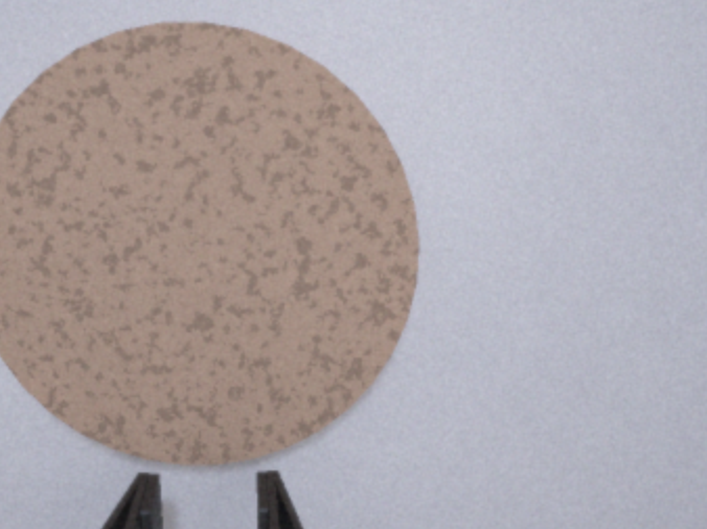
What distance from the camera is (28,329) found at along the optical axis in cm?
13.4

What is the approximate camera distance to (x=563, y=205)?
150 mm

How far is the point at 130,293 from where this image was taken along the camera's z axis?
13.5 cm

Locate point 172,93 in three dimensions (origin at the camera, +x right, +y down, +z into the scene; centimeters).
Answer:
(-3.7, -3.5, 12.7)

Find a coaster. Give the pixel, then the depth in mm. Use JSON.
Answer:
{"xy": [191, 243], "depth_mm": 135}

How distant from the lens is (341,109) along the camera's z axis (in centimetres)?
13.3

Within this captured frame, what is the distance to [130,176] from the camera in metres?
0.130

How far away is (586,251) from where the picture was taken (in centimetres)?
15.3

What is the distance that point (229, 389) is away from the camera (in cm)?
14.4

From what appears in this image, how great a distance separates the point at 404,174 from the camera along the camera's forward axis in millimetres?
138
